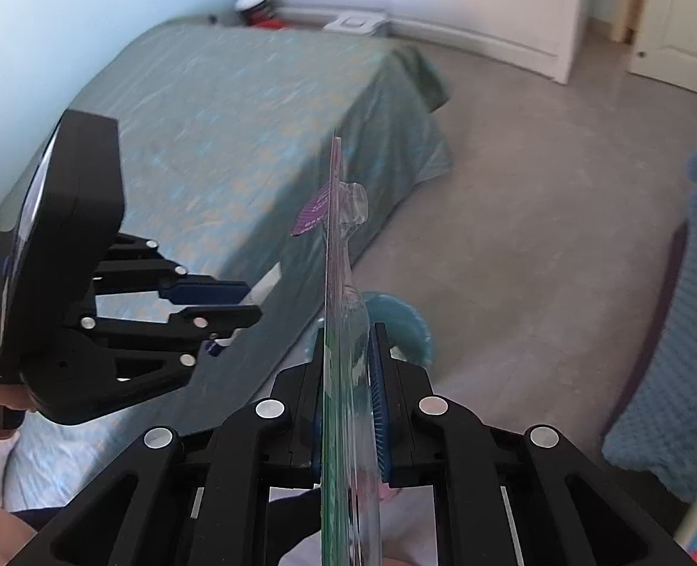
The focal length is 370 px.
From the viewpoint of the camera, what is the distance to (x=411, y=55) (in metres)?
0.789

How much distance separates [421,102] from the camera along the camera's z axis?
0.841 metres

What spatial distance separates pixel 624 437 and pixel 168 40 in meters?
1.917

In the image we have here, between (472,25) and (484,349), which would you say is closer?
(484,349)

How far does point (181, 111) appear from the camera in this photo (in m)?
0.840

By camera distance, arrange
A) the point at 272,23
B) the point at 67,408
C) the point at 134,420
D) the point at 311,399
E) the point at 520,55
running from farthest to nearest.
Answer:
the point at 272,23
the point at 520,55
the point at 134,420
the point at 67,408
the point at 311,399

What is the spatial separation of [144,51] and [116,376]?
1658mm

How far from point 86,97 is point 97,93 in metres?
0.099

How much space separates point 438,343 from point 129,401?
861mm

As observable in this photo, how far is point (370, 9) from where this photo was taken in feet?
4.495

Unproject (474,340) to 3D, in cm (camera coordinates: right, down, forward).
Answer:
(32.6, 15.4, 89.9)

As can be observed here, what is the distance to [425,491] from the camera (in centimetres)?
80.2

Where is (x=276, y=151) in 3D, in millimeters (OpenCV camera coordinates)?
(-142, -255, 672)

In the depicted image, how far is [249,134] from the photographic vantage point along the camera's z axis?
0.713 meters

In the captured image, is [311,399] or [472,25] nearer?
[311,399]

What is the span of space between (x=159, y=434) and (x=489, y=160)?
3.900 feet

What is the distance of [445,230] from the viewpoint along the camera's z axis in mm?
1021

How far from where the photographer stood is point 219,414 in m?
0.864

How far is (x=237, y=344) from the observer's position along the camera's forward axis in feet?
2.571

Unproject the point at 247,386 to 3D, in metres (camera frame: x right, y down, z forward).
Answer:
(-0.262, 0.273, 0.901)

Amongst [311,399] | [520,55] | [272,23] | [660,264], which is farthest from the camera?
[272,23]

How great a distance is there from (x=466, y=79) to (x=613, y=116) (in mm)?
610

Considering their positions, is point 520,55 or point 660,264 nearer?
point 660,264
